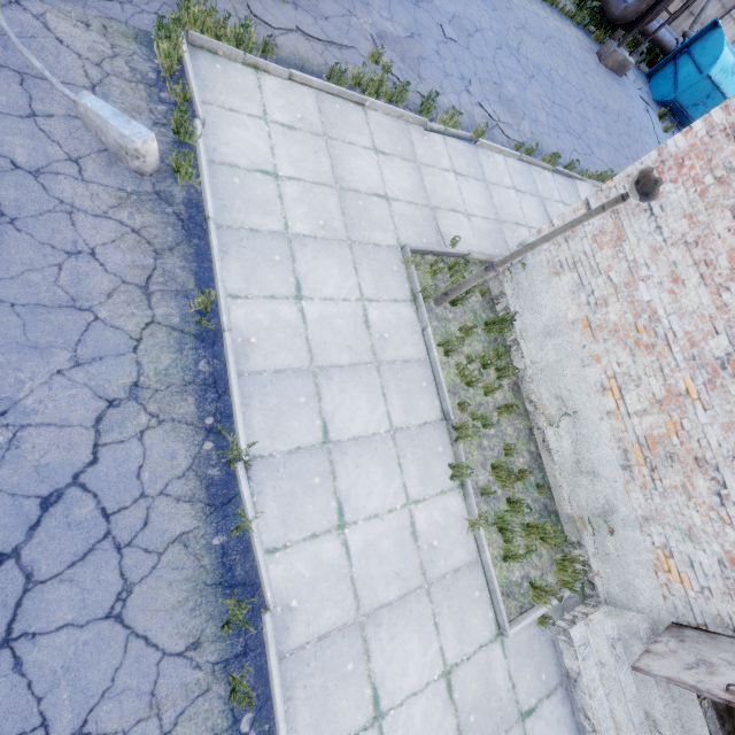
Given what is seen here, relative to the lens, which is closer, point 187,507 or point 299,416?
point 187,507

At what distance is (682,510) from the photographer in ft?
15.9

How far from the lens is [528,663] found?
5164 mm

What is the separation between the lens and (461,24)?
9805mm

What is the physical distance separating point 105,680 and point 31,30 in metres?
6.92

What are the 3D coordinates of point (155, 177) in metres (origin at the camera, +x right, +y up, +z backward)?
(-2.62, 2.35, -4.54)

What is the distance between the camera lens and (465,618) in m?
4.88

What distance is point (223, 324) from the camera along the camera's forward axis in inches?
169

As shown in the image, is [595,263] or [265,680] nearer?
[265,680]

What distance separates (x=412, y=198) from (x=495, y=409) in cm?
414

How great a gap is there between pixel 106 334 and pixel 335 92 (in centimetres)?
573

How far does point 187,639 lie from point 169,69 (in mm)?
6794

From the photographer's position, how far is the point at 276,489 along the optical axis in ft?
13.7

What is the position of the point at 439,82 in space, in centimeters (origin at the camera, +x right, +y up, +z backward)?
(166, 661, -852)

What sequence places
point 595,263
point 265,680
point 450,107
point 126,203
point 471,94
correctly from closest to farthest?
1. point 265,680
2. point 126,203
3. point 595,263
4. point 450,107
5. point 471,94

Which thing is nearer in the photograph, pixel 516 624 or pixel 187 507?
pixel 187 507

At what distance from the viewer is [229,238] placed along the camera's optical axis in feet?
15.7

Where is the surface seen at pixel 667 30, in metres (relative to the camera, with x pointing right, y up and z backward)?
(15.14, 17.00, -18.53)

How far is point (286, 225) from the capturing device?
17.3ft

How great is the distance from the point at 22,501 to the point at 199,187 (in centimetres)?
391

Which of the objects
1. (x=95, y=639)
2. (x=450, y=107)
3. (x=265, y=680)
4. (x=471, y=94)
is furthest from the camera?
(x=471, y=94)

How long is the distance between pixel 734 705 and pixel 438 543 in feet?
10.3

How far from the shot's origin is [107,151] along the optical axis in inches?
171
